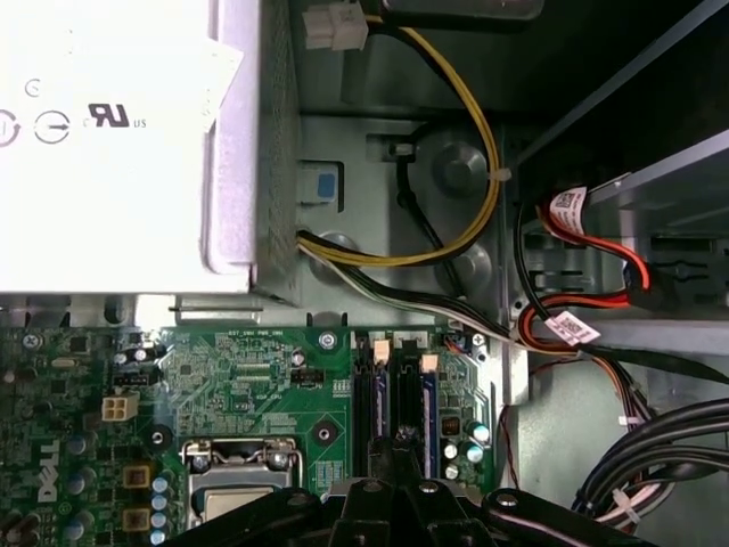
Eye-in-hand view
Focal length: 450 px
(1) Planning a pinch grasp on the white sticker at pixel <565, 207>: how wide is it?
A) 27 mm
B) 12 mm
Solution: B)
(2) Order the white sticker at pixel <565, 207> and the silver box at pixel <163, 205> by distance to the camera: which is closest?
A) the white sticker
B) the silver box
Solution: B)
